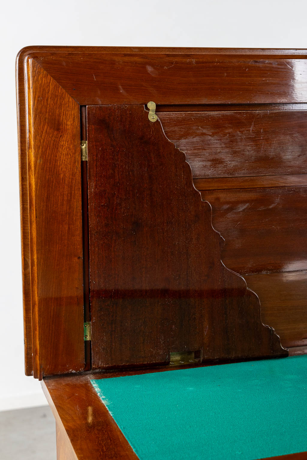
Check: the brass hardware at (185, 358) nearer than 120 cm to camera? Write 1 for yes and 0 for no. 1
